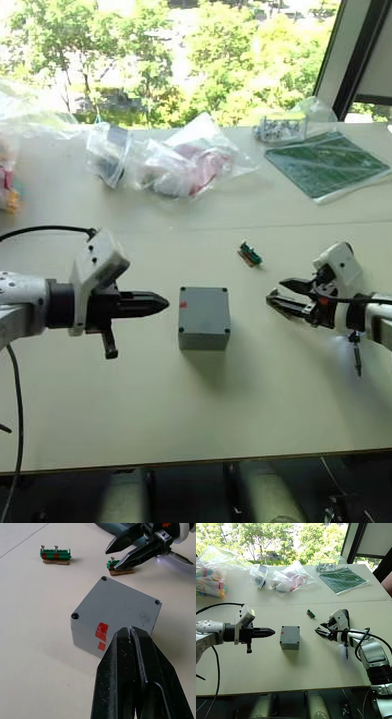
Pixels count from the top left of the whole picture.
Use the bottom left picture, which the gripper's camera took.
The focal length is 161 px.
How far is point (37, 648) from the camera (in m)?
0.18
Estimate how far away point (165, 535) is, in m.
0.23
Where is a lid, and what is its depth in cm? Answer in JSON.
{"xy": [123, 604], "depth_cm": 17.1}
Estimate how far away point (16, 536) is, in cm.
29.6
